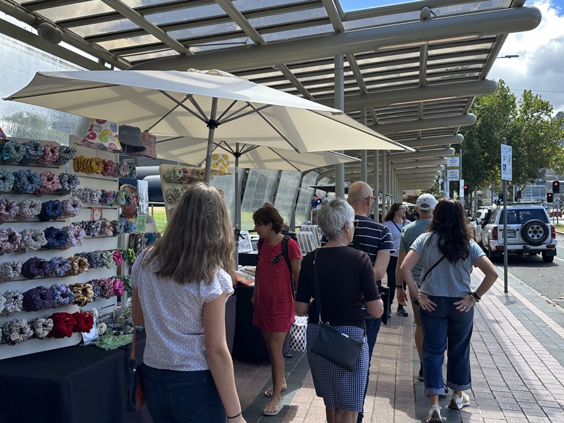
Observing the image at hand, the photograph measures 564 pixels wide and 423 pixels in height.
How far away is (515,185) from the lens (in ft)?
152

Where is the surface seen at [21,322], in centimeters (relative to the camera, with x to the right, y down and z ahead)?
(-157, 67, 328)

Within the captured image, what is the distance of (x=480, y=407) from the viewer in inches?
200

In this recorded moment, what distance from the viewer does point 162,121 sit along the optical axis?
612cm

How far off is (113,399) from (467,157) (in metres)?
45.5

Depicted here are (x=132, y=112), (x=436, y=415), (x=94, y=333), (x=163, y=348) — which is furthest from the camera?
(x=132, y=112)

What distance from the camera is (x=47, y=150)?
351cm

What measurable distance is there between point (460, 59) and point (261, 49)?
410cm

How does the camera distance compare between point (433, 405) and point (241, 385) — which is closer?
point (433, 405)

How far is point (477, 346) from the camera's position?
7340mm

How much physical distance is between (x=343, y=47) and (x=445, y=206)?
402cm

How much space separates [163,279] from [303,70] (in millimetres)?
8175

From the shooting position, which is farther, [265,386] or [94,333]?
[265,386]

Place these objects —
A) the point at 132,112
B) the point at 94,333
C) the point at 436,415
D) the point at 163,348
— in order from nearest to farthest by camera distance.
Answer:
1. the point at 163,348
2. the point at 94,333
3. the point at 436,415
4. the point at 132,112

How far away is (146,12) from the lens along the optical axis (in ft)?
21.8

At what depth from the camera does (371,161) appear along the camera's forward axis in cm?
2736

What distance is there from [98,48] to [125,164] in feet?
13.1

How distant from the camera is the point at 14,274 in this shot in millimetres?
3280

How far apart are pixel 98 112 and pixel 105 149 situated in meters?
1.17

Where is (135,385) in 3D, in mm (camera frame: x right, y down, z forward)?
(-701, 834, 2607)

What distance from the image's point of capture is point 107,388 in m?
3.24

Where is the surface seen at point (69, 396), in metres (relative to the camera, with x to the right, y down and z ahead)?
(-1.13, 0.98, 2.88)

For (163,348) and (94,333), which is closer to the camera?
(163,348)
